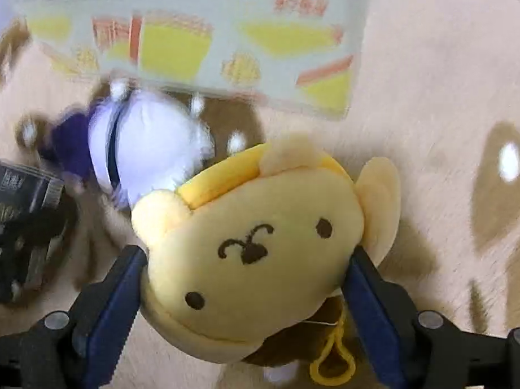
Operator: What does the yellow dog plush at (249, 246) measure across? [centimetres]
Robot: Approximately 5.9 centimetres.
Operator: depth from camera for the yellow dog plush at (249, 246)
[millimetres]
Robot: Depth: 97 millimetres.
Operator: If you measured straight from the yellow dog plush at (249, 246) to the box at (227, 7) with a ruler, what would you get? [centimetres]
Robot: ~11.6 centimetres
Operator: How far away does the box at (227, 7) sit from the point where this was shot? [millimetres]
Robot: Somewhere near 157 millimetres.
